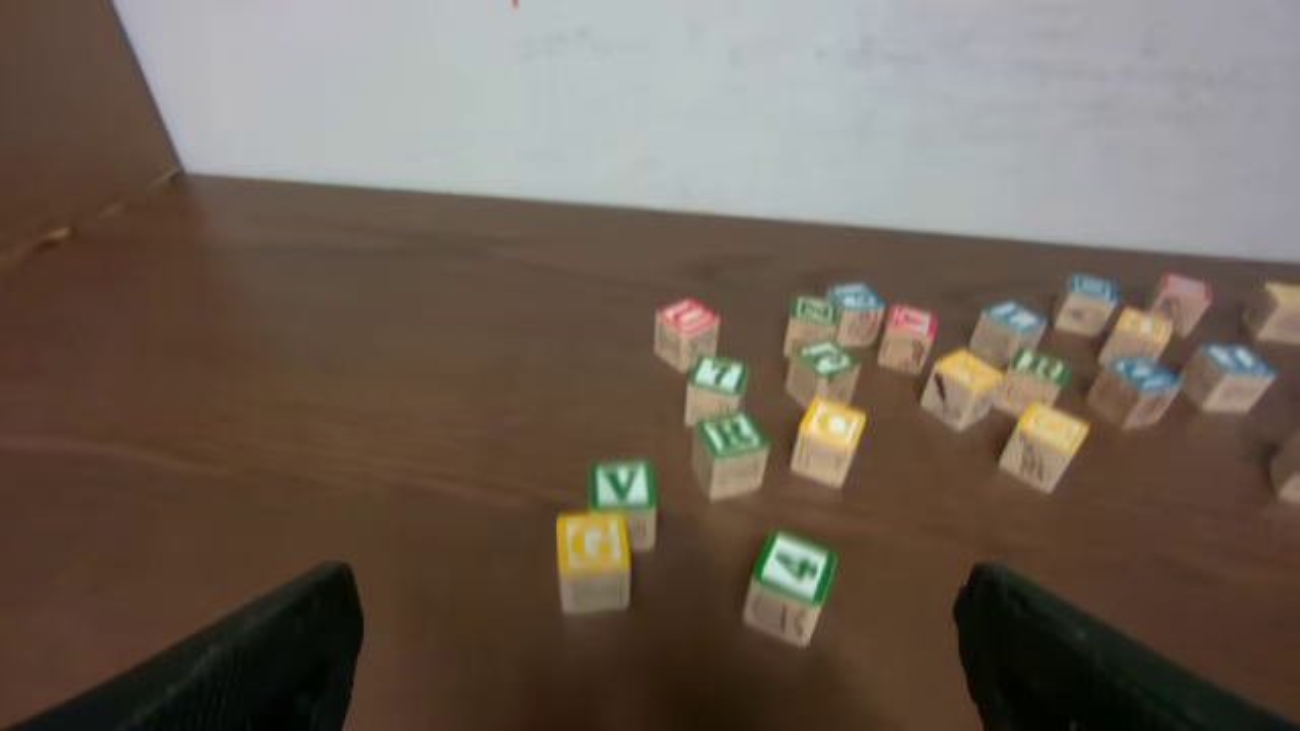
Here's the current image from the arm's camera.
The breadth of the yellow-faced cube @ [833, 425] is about 1.2 inches.
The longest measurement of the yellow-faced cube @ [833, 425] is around 1.7 inches.
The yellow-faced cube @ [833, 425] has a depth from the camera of 13.7 inches.
